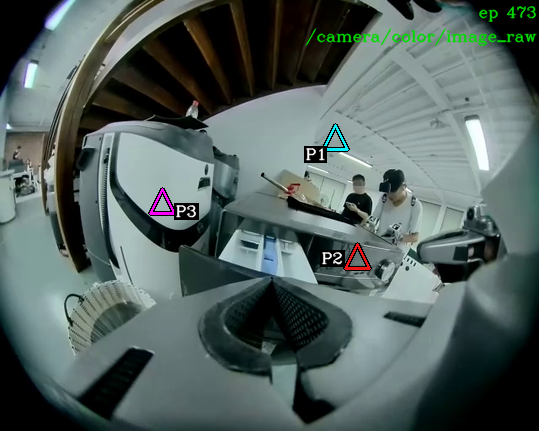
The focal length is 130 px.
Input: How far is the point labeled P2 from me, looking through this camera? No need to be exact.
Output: 1 foot
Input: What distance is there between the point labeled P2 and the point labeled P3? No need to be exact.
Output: 2 feet
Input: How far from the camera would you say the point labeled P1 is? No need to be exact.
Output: 9 feet
